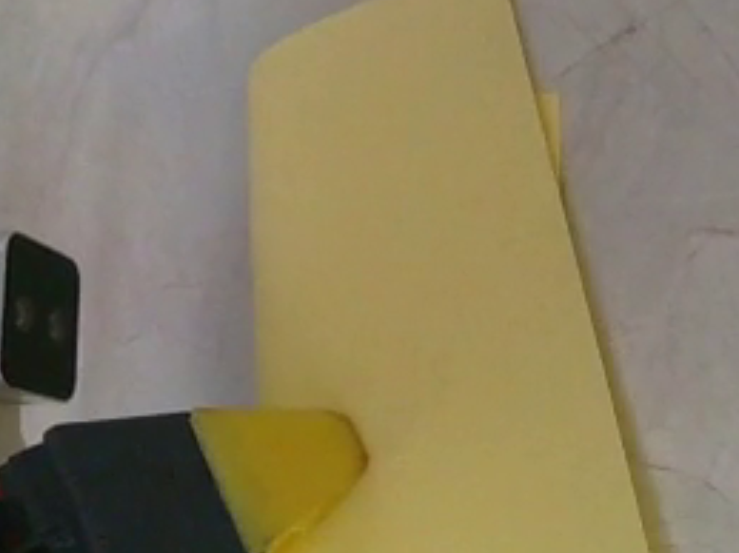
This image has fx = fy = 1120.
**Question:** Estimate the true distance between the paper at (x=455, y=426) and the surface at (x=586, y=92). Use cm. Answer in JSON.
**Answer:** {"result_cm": 8.7}

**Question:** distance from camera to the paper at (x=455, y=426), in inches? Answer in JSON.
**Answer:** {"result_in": 10.9}

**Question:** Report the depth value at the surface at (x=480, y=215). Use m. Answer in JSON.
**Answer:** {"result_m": 0.273}

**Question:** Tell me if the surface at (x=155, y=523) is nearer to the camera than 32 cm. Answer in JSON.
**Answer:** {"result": true}

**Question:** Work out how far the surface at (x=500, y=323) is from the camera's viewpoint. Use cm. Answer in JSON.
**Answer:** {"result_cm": 26.8}

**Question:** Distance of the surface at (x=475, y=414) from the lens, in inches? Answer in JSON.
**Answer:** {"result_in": 10.8}

